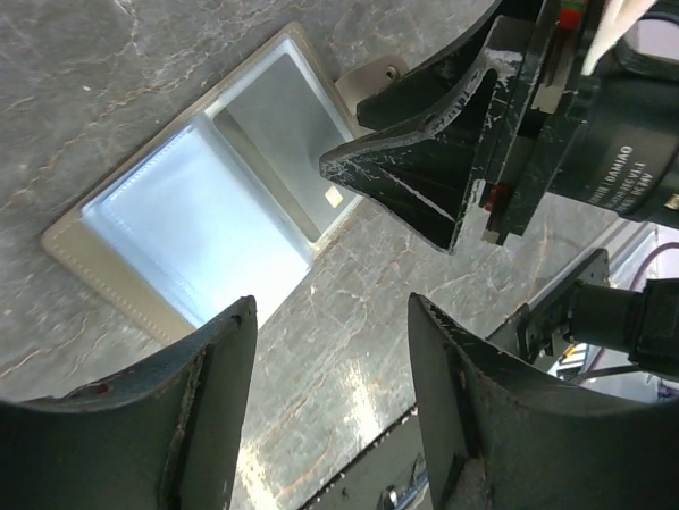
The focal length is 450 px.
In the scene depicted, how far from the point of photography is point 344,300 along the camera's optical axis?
0.28 metres

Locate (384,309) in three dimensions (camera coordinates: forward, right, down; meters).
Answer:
(0.301, 0.030, 0.037)

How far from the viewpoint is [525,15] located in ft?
0.57

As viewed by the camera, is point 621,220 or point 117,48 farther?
point 621,220

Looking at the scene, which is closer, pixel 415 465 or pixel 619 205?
pixel 619 205

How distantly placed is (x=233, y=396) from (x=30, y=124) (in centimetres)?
13.4

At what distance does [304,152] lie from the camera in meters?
0.23

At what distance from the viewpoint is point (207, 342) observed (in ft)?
0.33

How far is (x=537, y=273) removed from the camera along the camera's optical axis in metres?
0.44

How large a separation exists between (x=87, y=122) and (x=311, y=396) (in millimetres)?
186

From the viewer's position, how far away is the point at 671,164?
14.7 cm

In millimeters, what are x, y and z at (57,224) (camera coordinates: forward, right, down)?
(174, -112, -12)

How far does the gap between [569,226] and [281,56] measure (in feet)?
1.24

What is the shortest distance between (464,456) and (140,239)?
15.3 cm

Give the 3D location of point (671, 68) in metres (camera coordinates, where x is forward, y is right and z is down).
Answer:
(0.149, 0.112, -0.063)

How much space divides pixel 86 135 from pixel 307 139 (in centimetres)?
10.3

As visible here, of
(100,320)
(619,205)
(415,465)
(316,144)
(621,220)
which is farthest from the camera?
(621,220)

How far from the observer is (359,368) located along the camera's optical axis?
0.956 ft

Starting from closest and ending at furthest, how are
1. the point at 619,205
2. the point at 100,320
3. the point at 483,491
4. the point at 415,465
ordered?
the point at 483,491, the point at 619,205, the point at 100,320, the point at 415,465

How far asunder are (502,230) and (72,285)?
0.18m

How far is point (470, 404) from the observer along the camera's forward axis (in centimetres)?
8.2

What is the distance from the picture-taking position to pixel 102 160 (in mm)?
182
